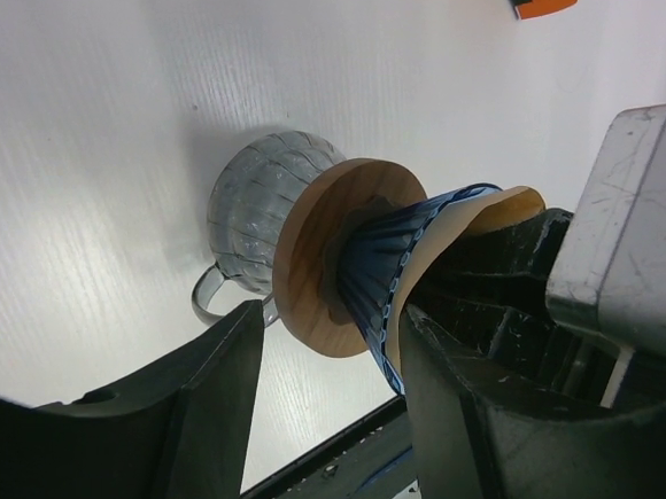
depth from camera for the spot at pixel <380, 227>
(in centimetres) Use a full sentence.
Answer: From the viewpoint of this photo, the spot at pixel <380, 227> is 18.7 cm away.
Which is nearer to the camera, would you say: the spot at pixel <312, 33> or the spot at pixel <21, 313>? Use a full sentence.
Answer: Between the spot at pixel <312, 33> and the spot at pixel <21, 313>, the lens is nearest to the spot at pixel <21, 313>.
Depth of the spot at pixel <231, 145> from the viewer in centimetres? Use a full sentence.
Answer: From the lens, the spot at pixel <231, 145> is about 27.5 cm away.
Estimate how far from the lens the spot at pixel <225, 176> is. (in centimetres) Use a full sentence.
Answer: The spot at pixel <225, 176> appears at a camera distance of 27.4 cm.
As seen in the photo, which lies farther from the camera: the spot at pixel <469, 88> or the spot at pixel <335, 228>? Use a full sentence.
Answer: Of the spot at pixel <469, 88> and the spot at pixel <335, 228>, the one sitting further away is the spot at pixel <469, 88>.
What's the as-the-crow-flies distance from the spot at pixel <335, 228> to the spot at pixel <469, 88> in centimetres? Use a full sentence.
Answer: Measured point to point, the spot at pixel <335, 228> and the spot at pixel <469, 88> are 24.6 cm apart.
